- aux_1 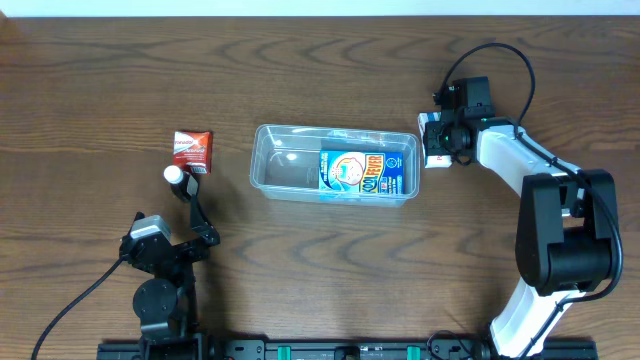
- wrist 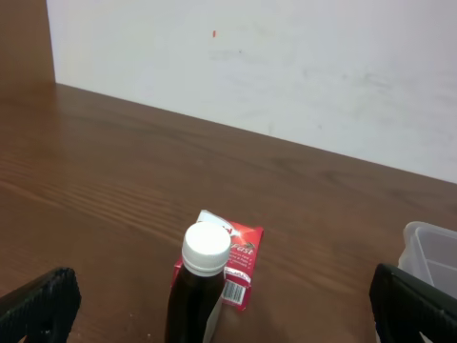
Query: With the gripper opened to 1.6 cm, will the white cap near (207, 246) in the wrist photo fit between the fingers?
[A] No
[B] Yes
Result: A
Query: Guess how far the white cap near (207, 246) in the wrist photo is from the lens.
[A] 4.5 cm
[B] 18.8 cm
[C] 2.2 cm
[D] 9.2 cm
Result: B
